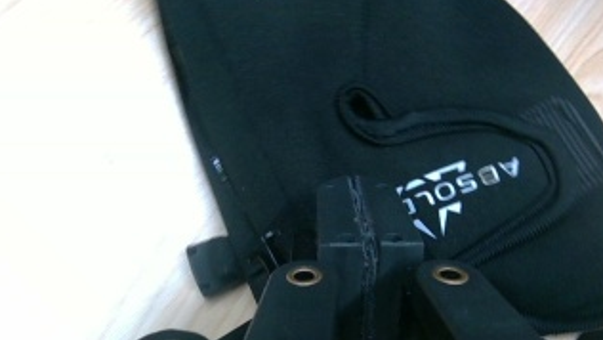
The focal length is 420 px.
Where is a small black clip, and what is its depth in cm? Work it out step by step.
Position in the image: (208, 266)
Edges: (204, 242), (225, 289)
Size in the image = √((225 − 204)² + (289 − 242)²) = 51 px
Physical size ≈ 1.3 cm
Depth = focal length × physical size / size in the image = 420 × 1.3 / 51 = 10.7 cm
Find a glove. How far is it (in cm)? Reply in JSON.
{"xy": [415, 75], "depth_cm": 12.7}
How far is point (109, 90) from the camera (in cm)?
12.3
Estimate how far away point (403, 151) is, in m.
0.113
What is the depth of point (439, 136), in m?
0.117
